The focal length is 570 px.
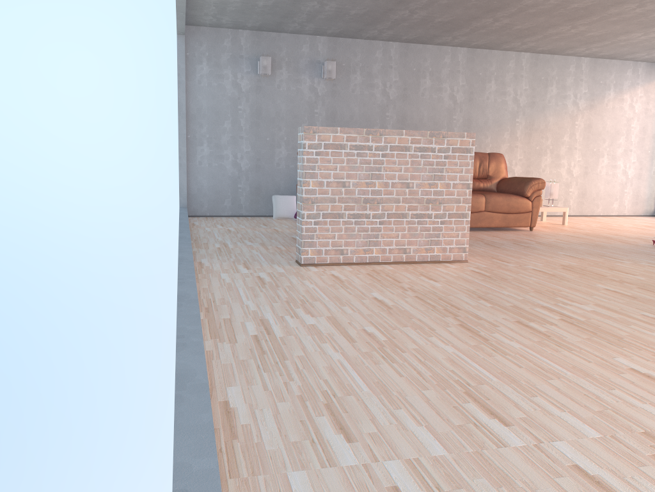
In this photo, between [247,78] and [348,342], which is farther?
[247,78]

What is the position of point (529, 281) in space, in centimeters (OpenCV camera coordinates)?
(143, 25, 401)

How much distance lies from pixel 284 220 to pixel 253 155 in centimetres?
100

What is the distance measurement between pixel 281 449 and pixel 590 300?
2569 millimetres

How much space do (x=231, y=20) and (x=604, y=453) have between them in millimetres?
6589

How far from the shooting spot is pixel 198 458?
1.30m

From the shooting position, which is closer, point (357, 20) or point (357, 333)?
point (357, 333)

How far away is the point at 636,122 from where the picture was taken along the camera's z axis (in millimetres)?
9189

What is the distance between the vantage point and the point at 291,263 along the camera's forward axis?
14.7 feet

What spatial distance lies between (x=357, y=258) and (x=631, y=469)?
302 cm

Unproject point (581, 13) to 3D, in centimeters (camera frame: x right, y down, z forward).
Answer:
(279, -255, 623)

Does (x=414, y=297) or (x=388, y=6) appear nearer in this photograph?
(x=414, y=297)

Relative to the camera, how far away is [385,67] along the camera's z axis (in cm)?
802

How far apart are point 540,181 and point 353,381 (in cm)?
556

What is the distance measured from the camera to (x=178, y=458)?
4.25ft

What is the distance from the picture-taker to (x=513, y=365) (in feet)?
7.67

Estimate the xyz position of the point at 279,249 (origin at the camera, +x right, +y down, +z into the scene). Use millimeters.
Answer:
(-437, 32, 5137)

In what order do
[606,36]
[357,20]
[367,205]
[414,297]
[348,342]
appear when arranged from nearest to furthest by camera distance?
1. [348,342]
2. [414,297]
3. [367,205]
4. [357,20]
5. [606,36]

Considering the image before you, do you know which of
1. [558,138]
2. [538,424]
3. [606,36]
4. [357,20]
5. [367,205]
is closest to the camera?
[538,424]

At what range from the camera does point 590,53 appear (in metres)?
8.46

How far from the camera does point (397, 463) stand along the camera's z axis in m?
1.56

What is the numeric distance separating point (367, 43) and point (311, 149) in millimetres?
4265

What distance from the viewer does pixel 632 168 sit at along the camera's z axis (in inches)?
366
